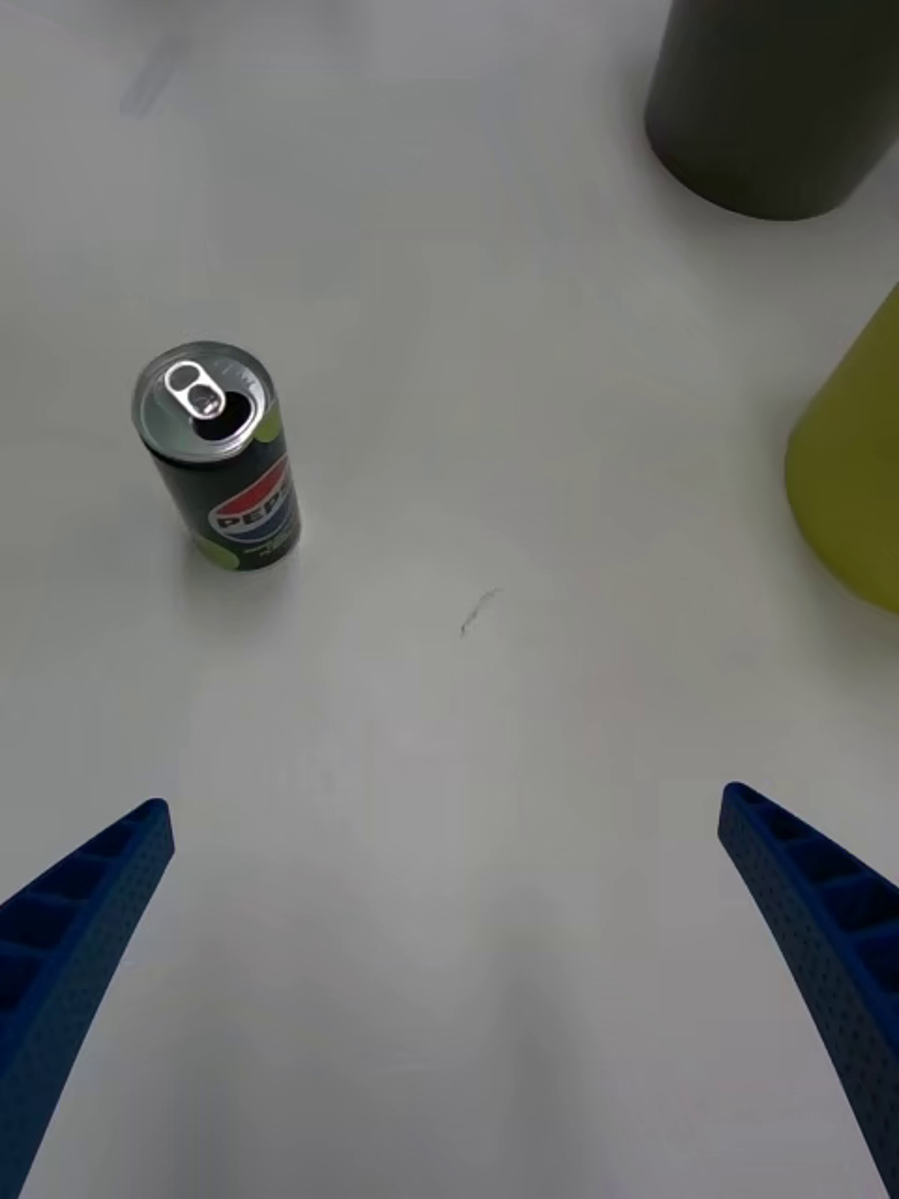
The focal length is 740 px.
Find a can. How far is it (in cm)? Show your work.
Location: (216, 431)
Edges: (165, 485), (282, 426)
Size in pixels = √((282 − 165)² + (485 − 426)²) = 131 px
Actual size ≈ 4.9 cm
Depth = focal length × actual size / size in pixels = 740 × 4.9 / 131 = 27.7 cm
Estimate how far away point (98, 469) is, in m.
0.358
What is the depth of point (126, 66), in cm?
46.1
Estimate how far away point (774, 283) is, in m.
0.453
